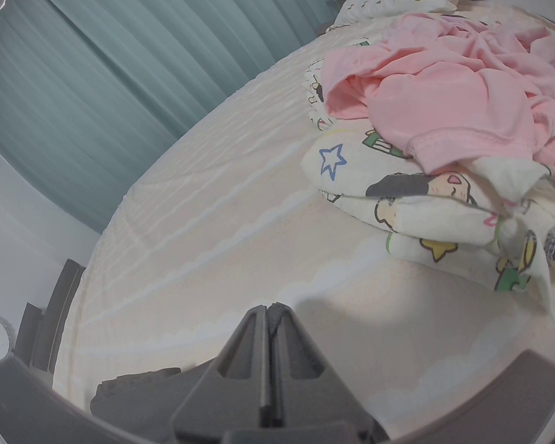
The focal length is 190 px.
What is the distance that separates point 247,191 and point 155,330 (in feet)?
0.625

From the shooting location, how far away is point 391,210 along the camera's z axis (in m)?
0.091

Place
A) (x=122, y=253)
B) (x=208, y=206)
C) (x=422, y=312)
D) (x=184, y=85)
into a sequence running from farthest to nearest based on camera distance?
1. (x=184, y=85)
2. (x=122, y=253)
3. (x=208, y=206)
4. (x=422, y=312)

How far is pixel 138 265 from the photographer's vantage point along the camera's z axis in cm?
27.4

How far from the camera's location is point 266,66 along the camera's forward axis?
101.0 cm

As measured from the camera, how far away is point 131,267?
0.291 meters

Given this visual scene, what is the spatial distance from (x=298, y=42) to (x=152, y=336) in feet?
5.108

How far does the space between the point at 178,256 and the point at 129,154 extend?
1.567 m

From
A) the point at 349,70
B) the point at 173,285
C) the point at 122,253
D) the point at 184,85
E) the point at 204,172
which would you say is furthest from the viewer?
the point at 184,85

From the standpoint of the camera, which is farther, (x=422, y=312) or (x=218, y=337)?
(x=218, y=337)

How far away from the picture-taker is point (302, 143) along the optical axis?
20.9cm

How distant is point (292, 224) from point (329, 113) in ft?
0.321

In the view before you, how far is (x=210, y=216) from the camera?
8.96 inches

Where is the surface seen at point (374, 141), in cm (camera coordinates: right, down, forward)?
(6.4, -5.2, 10.9)

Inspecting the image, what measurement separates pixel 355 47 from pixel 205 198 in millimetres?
262

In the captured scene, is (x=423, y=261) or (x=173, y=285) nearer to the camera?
(x=423, y=261)

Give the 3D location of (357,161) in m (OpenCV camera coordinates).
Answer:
(0.050, -0.037, 0.109)

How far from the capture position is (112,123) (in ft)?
3.204

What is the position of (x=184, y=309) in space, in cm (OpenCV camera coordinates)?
(-8.9, 8.7, 16.1)

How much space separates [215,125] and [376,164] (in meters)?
0.594

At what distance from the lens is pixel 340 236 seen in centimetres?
12.3

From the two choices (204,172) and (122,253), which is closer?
(204,172)

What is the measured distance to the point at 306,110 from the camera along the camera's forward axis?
255 millimetres
